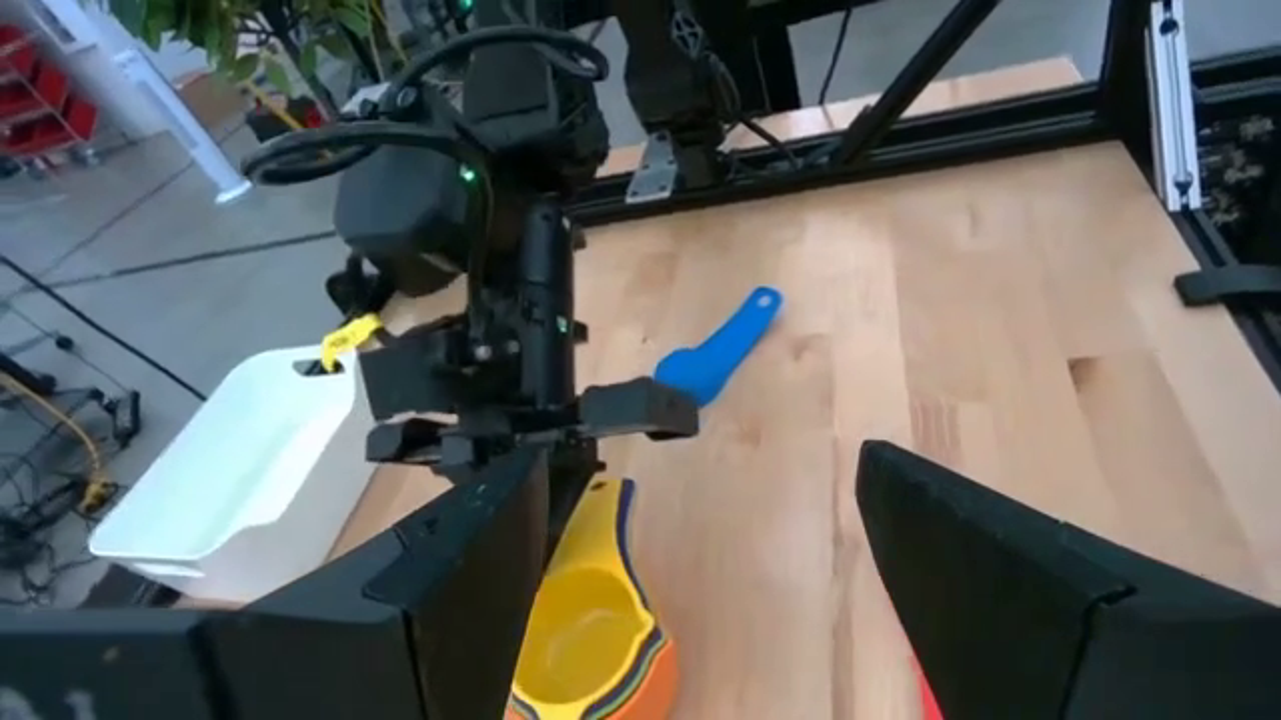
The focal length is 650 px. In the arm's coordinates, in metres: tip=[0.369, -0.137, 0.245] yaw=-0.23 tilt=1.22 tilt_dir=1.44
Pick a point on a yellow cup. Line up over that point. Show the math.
Yellow cup: pixel (597, 651)
Where the gripper would land: below the picture
Error right in the picture ≈ -0.098 m
Error up in the picture ≈ 0.085 m
Picture right, in the arm's axes = (cos(yaw), sin(yaw)) = (cos(-0.23), sin(-0.23)) = (0.974, -0.228)
Picture up, in the arm's axes = (-sin(yaw), cos(yaw)) = (0.228, 0.974)
Move = error right × picture right + error up × picture up = -0.098 × (0.974, -0.228) + 0.085 × (0.228, 0.974) = (-0.076, 0.105) m
New position = tip + move = (0.369, -0.137) + (-0.076, 0.105) = (0.293, -0.032) m
Length of the move = √((-0.076)² + 0.105²) = 0.130 m
Lined up to begin with (within 0.02 m)? 0.130 ≥ 0.02, so no
